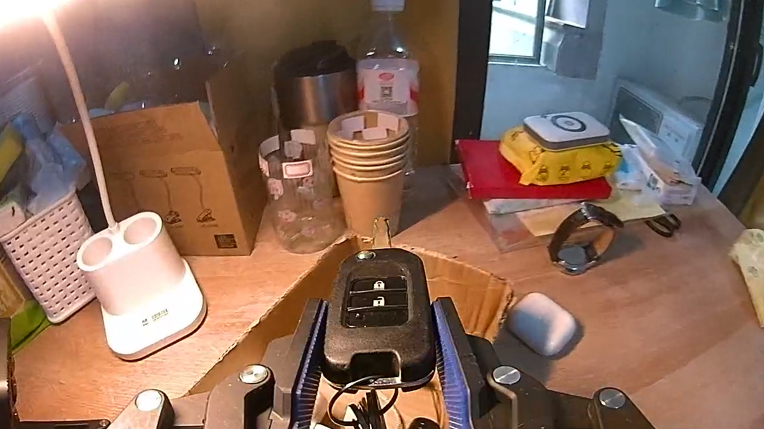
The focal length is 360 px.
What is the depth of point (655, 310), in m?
0.259
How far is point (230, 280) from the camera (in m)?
0.319
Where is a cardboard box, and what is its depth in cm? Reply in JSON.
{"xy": [177, 166], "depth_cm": 27.8}
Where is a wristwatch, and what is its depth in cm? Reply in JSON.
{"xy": [576, 248], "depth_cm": 32.5}
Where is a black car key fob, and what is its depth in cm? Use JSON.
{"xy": [378, 331], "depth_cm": 10.0}
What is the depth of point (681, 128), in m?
1.374
